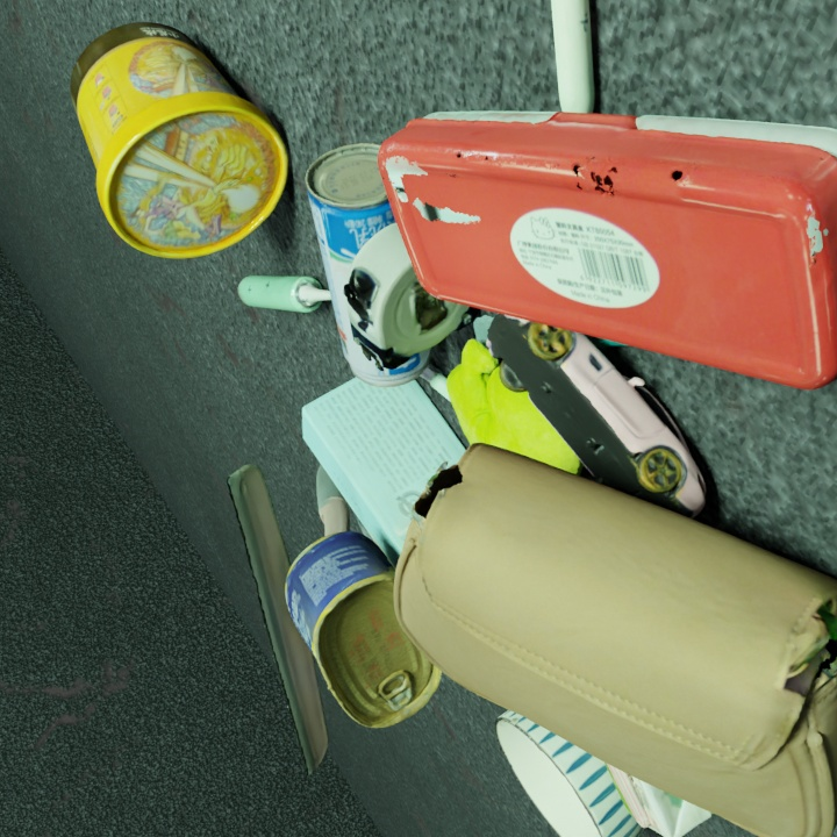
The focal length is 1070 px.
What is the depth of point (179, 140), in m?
0.64
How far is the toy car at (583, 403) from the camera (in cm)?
46.3
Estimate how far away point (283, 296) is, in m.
0.77
